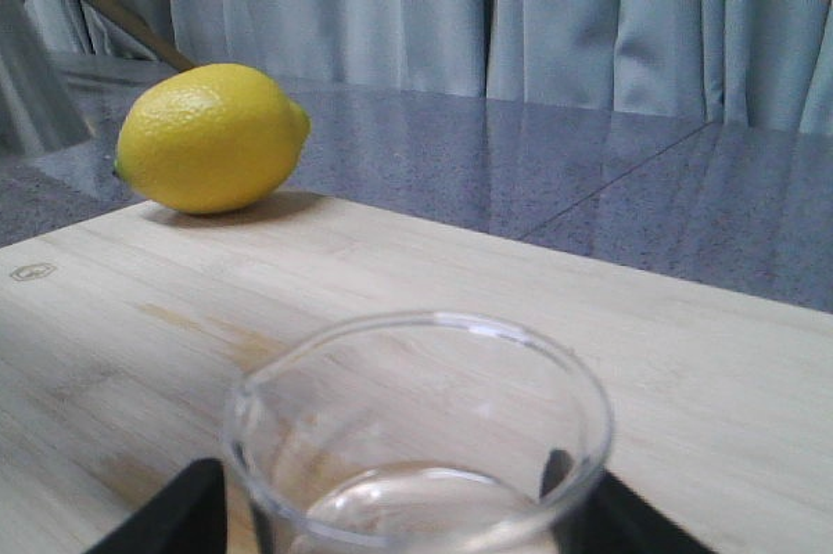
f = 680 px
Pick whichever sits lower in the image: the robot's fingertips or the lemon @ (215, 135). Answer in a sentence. The robot's fingertips are lower in the image.
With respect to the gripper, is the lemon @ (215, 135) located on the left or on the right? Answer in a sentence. Relative to the gripper, the lemon @ (215, 135) is on the left.
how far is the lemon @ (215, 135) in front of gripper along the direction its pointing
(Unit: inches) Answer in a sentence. Along the gripper's pointing direction, the lemon @ (215, 135) lies ahead of the fingertips by 8 in.
